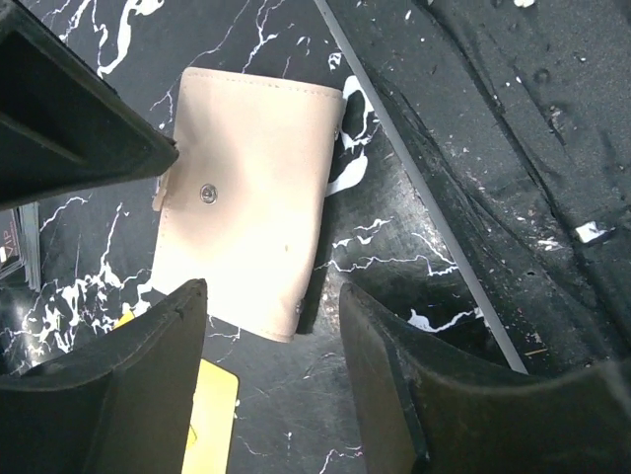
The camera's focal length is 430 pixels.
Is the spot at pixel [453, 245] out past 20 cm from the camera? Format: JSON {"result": false}
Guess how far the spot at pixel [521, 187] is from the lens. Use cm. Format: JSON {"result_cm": 15}
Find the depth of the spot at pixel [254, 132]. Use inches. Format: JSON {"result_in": 7}
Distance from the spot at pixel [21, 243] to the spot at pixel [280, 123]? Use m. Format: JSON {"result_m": 0.23}
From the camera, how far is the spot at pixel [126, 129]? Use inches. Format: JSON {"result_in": 5}
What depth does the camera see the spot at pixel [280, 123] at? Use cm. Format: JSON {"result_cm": 17}
